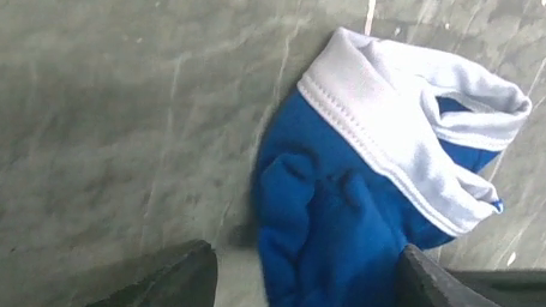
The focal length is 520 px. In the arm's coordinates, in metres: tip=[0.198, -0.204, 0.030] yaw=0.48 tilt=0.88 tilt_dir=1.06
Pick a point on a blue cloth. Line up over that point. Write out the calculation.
Blue cloth: at (339, 220)
Going straight down, the gripper lands at: (303, 251)
Gap right in the image ≈ 0.006 m
Gap up in the image ≈ 0.010 m
Image right, in the arm's axes = (cos(yaw), sin(yaw)) = (cos(0.48), sin(0.48)) = (0.887, 0.462)
Image up, in the arm's axes = (-sin(yaw), cos(yaw)) = (-0.462, 0.887)
Move = gap right × image right + gap up × image up = 0.006 × (0.887, 0.462) + 0.010 × (-0.462, 0.887) = (0.001, 0.012) m
Goal = tip + move = (0.198, -0.204) + (0.001, 0.012) = (0.199, -0.192) m
Length of the move = √(0.001² + 0.012²) = 0.012 m
Lined up to begin with (within 0.02 m)? 0.012 < 0.02, so yes
